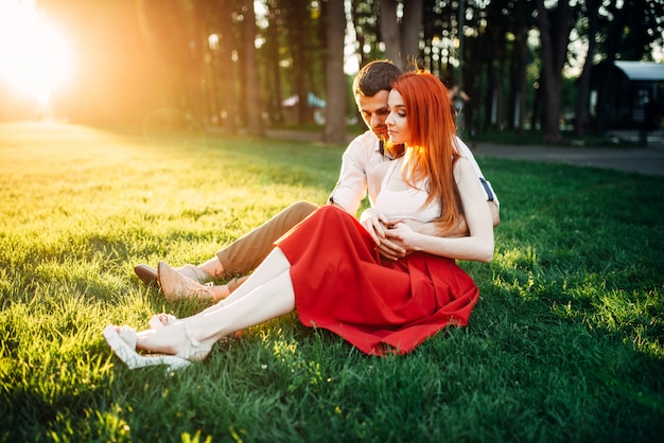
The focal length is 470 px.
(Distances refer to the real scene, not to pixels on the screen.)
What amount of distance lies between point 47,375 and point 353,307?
1462mm

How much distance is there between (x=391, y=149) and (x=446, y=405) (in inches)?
73.7

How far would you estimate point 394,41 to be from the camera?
14484 millimetres

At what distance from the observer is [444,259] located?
2869 millimetres

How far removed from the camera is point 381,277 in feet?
8.25

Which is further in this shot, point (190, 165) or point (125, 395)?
point (190, 165)

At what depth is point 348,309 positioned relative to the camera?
249 centimetres

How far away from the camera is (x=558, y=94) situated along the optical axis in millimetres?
19422

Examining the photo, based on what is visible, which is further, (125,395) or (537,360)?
(537,360)

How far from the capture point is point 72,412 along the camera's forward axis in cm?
192

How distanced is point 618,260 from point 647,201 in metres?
3.53

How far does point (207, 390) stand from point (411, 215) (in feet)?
5.13

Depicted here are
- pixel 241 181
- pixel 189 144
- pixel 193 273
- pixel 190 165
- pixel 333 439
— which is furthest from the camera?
pixel 189 144

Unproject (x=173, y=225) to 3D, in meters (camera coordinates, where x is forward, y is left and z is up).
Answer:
(5.11, 1.73, -0.04)

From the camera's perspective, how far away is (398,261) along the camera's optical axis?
284 centimetres

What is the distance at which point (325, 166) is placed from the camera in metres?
11.3

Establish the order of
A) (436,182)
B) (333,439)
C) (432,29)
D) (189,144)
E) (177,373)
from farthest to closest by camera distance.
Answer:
(432,29)
(189,144)
(436,182)
(177,373)
(333,439)

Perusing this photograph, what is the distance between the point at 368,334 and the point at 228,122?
23859 mm

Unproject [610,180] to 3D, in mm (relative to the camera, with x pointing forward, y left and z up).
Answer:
(9258, -5497, 806)

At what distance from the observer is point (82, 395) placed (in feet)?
6.57

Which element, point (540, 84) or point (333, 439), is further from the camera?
point (540, 84)

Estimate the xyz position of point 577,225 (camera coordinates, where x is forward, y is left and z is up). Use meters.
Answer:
(5.57, -2.92, -0.04)

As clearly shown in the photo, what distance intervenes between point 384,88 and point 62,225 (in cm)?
371
